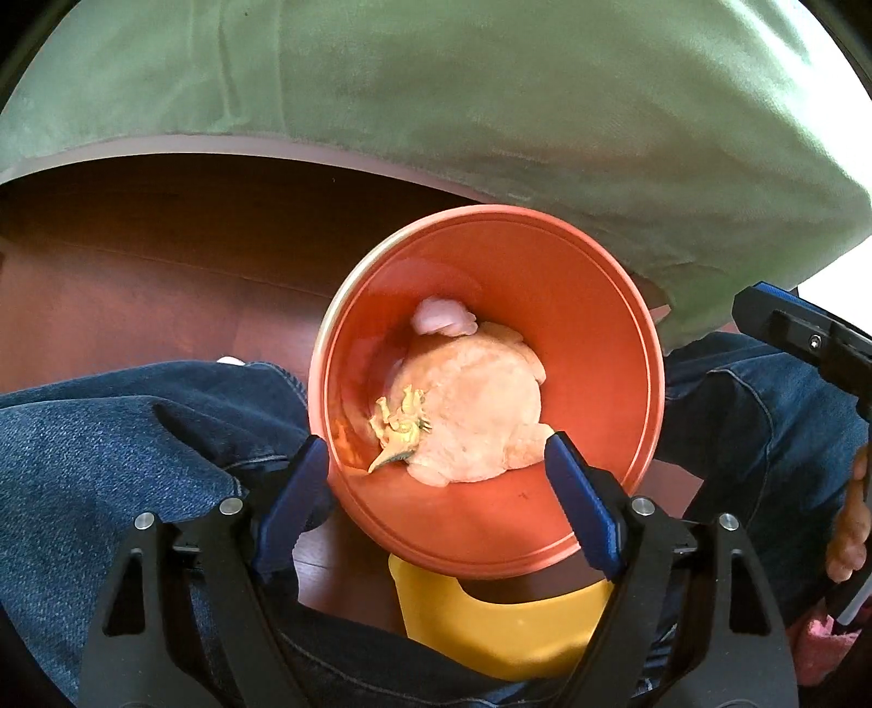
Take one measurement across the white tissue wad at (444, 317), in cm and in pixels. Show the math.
True size ≈ 4.0 cm
Edge pixels: (443, 336), (446, 297)
Size in the image = √((446 - 443)² + (336 - 297)²) = 39 px
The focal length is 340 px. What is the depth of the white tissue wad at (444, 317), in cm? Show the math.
Distance = focal length · true size / size in the image = 340 · 4.0 / 39 = 34.9 cm
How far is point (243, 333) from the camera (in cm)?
40.8
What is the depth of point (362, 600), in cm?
40.7
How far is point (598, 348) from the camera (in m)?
0.27
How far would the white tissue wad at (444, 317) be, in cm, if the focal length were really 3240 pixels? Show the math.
Distance = focal length · true size / size in the image = 3240 · 4.0 / 39 = 332.3 cm
